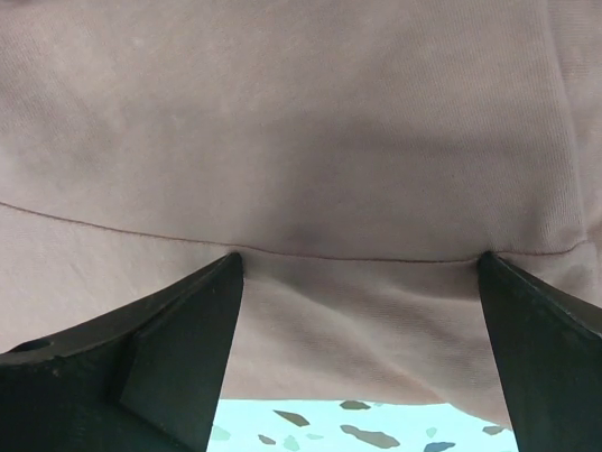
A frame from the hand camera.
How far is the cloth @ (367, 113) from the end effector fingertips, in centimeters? ~5.3 cm
